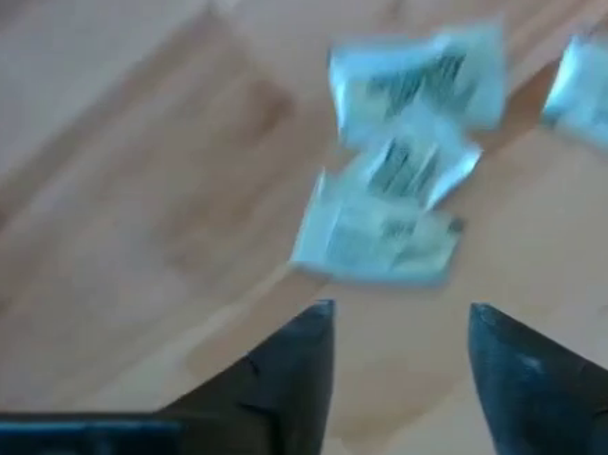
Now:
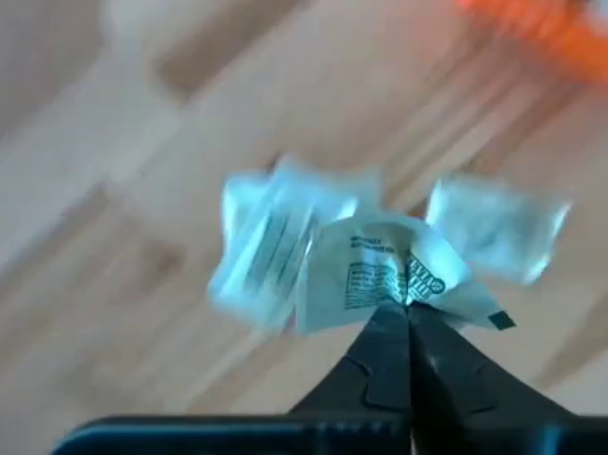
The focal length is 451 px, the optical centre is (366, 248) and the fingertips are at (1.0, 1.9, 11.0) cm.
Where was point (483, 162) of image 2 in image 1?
out of view
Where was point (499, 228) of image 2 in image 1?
out of view
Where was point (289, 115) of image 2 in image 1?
out of view
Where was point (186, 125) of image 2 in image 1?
out of view
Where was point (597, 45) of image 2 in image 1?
out of view
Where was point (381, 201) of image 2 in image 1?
[504, 62]
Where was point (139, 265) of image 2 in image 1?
[246, 109]
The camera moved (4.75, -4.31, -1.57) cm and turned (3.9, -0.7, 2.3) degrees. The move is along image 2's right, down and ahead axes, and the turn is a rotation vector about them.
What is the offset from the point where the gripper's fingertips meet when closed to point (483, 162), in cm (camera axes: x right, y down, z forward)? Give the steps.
Same point in image 1: out of view, so can't triangulate
Depth by eye ≈ 19.2 cm
Right of the camera = (x - centre x) · depth / focal length = (483 - 366) · 19.2 / 451 = 5.0 cm
Down from the camera = (y - centre y) · depth / focal length = (162 - 248) · 19.2 / 451 = -3.7 cm
Offset = (right, down, depth) - fingertips = (5.0, -3.7, 19.2) - (1.0, 1.9, 11.0) = (4.0, -5.6, 8.2) cm
Would the fingertips close on that exact spot? no
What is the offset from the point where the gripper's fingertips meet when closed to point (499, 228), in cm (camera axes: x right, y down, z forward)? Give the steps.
Same point in image 1: out of view, so can't triangulate
Depth by eye ≈ 19.5 cm
Right of the camera = (x - centre x) · depth / focal length = (499 - 366) · 19.5 / 451 = 5.8 cm
Down from the camera = (y - centre y) · depth / focal length = (228 - 248) · 19.5 / 451 = -0.9 cm
Offset = (right, down, depth) - fingertips = (5.8, -0.9, 19.5) - (1.0, 1.9, 11.0) = (4.8, -2.8, 8.5) cm
Would the fingertips close on that exact spot? no
